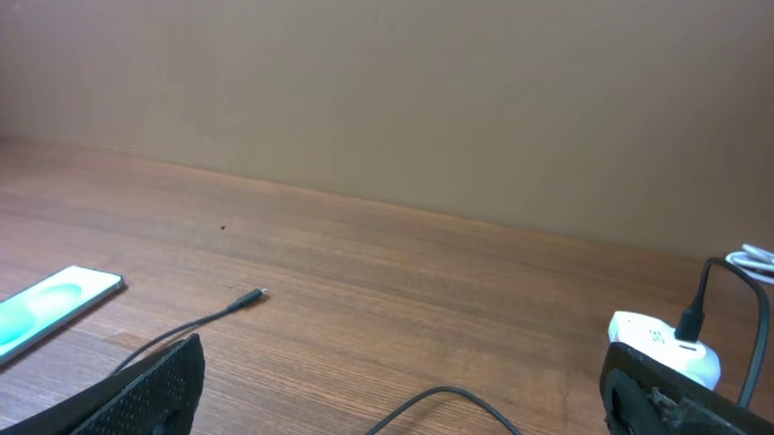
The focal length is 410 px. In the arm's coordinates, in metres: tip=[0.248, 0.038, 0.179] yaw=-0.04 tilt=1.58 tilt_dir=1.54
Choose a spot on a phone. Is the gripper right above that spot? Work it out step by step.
Phone: at (43, 307)
Going straight down, the gripper lands: below the image
Offset right in the image: about -0.311 m
Offset up in the image: about 0.227 m
Image right, in the arm's axes = (cos(yaw), sin(yaw)) = (cos(-0.04), sin(-0.04)) = (0.999, -0.040)
Image up, in the arm's axes = (-sin(yaw), cos(yaw)) = (0.040, 0.999)
Move = offset right * image right + offset up * image up = -0.311 * (0.999, -0.040) + 0.227 * (0.040, 0.999) = (-0.302, 0.239) m
Target = tip + move = (0.248, 0.038) + (-0.302, 0.239) = (-0.054, 0.277) m
Length of the move = sqrt((-0.302)^2 + 0.239^2) = 0.385 m
Lined up (within 0.02 m)? 0.385 >= 0.02, so no
